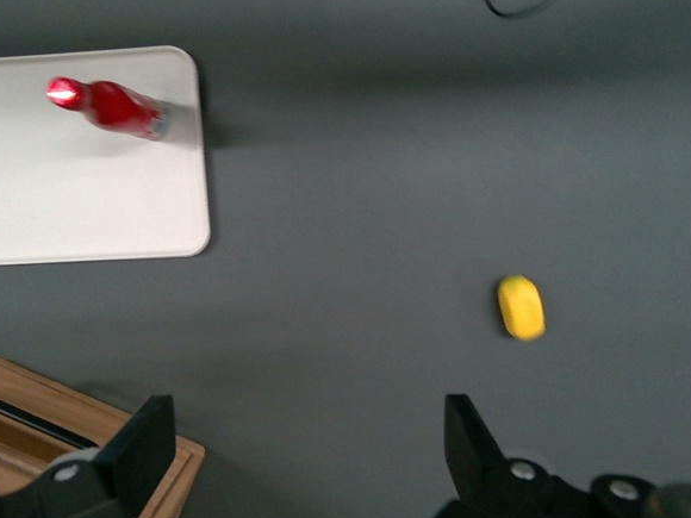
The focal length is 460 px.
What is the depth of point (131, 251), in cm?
61.2
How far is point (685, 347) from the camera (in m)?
0.610
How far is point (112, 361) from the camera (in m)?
0.633
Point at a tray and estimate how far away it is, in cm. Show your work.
Location: (66, 198)
Endpoints: (69, 54), (79, 261)
Span in pixels = √((79 − 69)² + (261 − 54)²) = 207 px
Real span ≈ 26.9 cm
Distance = focal length × real span / span in pixels = 460 × 26.9 / 207 = 59.8 cm
